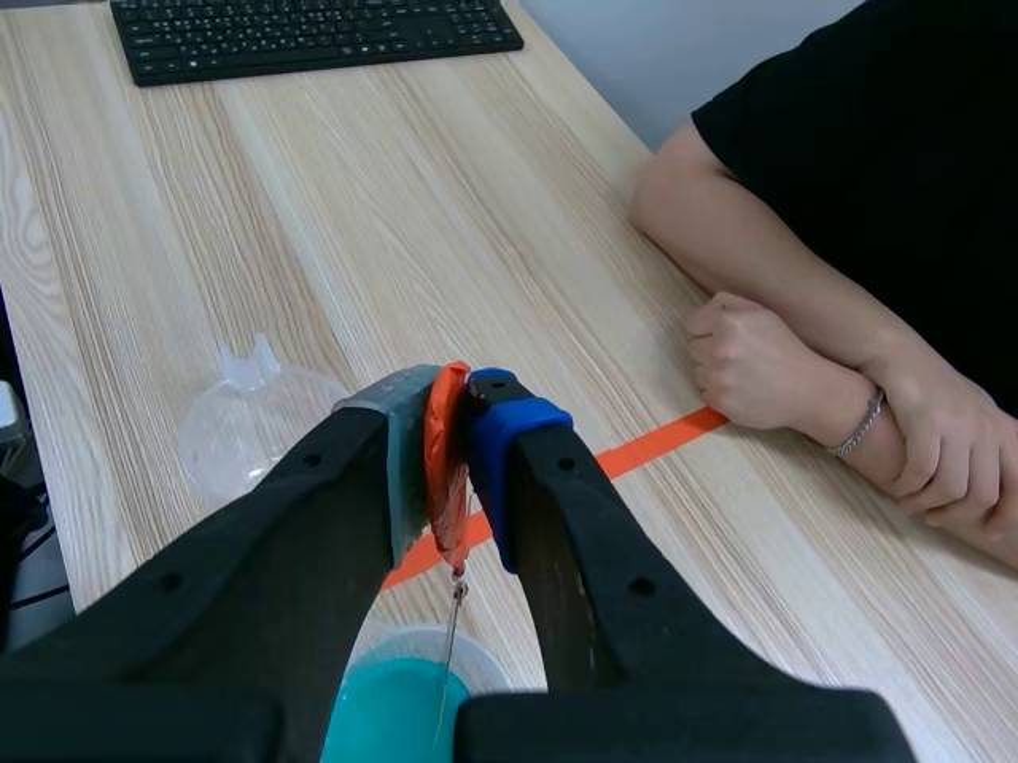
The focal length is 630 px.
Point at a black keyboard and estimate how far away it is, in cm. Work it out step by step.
Pixel: (178, 40)
Endpoints: (123, 42), (522, 42)
Span in pixels = 522 − 123 = 399 px
Actual span ≈ 40.8 cm
Depth = focal length × actual span / span in pixels = 630 × 40.8 / 399 = 64.4 cm
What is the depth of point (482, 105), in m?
0.656
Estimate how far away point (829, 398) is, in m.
0.456
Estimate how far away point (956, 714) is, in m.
0.412
